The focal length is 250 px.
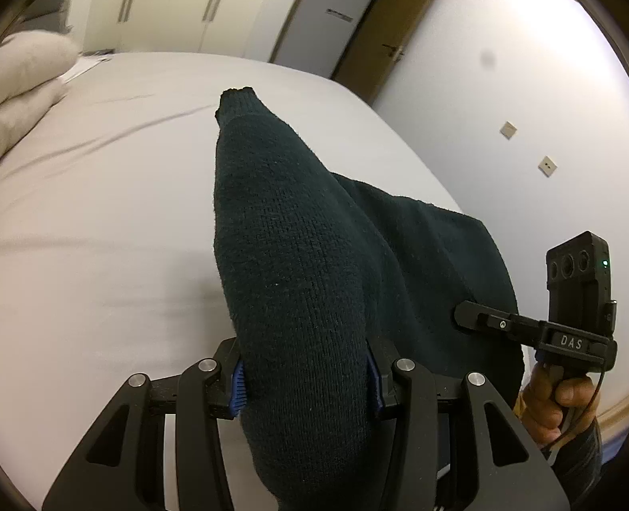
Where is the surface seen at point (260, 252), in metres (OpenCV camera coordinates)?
(-0.018, -0.001, 0.083)

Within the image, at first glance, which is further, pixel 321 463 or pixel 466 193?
pixel 466 193

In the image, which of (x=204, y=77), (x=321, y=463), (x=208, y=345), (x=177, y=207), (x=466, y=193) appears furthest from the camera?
(x=466, y=193)

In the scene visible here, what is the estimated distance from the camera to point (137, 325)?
0.432ft

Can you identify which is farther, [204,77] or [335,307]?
[204,77]

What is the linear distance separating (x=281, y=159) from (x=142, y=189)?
0.652 ft

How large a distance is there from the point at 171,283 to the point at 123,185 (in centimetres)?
13.7

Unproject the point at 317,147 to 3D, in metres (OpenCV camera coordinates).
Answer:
(0.005, -0.174, 0.374)

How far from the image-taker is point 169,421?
10.3cm

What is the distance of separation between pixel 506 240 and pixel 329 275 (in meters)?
1.58

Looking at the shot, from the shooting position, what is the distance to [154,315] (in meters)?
0.14

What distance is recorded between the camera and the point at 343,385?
72mm

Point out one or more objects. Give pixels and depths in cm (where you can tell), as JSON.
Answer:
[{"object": "bed", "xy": [93, 236]}, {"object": "dark sweater", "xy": [297, 275], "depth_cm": 8.1}]

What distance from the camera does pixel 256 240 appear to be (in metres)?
0.08

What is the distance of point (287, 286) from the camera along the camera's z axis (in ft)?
0.27

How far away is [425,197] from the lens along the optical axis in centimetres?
43.6

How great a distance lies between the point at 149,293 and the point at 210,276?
0.171ft

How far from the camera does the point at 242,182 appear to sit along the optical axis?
0.09m
